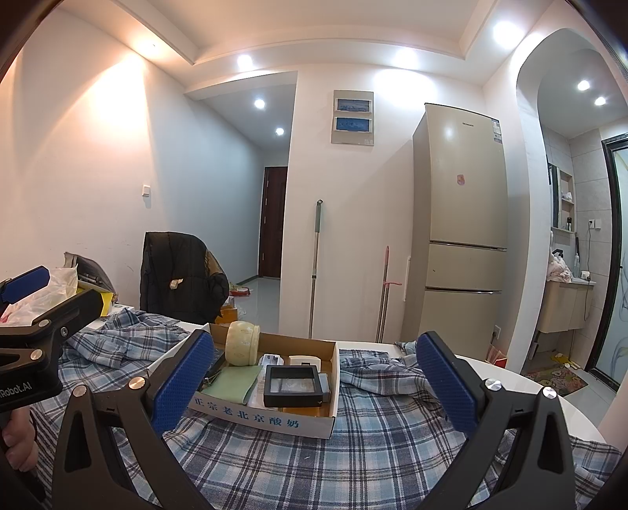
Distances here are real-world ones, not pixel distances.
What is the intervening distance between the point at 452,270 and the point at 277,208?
12.441 ft

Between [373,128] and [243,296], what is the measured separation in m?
2.671

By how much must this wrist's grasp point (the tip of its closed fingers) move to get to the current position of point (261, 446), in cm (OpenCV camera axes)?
(-5.5, 15.8, 6.6)

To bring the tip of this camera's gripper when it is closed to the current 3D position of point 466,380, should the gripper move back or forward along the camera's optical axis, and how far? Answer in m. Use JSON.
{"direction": "back", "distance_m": 0.067}

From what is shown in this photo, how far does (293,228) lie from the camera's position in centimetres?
177.5

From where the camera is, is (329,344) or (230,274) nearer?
(329,344)

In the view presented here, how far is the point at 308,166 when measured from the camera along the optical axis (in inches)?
67.60

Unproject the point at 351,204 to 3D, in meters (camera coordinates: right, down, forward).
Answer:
(0.276, -0.412, 1.688)

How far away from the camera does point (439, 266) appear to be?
1.163 metres

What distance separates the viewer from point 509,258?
1.292 metres

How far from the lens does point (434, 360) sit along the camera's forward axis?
0.082m

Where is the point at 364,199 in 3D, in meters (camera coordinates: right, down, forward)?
(0.366, -0.449, 1.668)

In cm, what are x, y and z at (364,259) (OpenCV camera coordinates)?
(36.5, -2.1, 170.2)

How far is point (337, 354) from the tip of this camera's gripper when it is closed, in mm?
240

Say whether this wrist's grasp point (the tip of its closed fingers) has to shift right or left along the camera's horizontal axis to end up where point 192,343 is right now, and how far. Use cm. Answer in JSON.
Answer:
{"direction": "left", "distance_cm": 5.2}

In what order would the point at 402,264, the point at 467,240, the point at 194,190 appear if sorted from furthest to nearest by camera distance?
the point at 194,190
the point at 402,264
the point at 467,240

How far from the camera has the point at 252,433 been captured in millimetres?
215

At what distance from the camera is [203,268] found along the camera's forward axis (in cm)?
146.2

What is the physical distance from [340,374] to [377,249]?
1.414 meters

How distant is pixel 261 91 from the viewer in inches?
81.98

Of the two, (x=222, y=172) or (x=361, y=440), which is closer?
(x=361, y=440)

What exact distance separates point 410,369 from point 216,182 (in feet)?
10.473

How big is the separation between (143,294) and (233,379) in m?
1.489

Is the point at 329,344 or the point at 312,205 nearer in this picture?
the point at 329,344

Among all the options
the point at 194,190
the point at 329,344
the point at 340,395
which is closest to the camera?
the point at 340,395

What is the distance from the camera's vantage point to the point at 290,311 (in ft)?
6.021

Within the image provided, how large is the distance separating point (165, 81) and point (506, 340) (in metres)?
3.614
